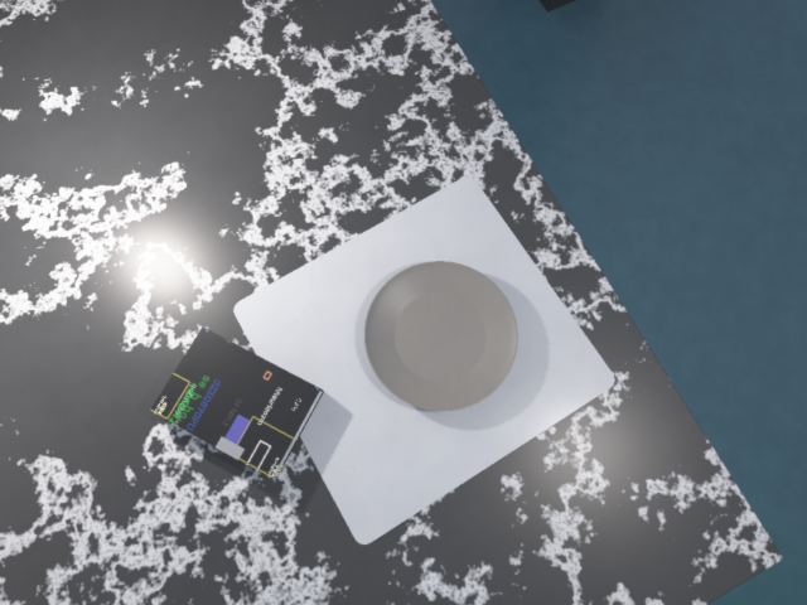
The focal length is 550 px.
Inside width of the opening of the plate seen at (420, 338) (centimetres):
21.7 centimetres
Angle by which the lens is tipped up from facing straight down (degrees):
16 deg
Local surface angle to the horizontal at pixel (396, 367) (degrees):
22 deg
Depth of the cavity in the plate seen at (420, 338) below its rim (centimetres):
1.9 centimetres
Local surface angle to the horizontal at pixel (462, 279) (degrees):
24 deg
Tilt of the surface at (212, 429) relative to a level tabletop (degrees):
0 deg
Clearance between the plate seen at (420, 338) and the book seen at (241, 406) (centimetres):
7.5 centimetres
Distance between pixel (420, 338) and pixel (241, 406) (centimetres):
26.8 centimetres
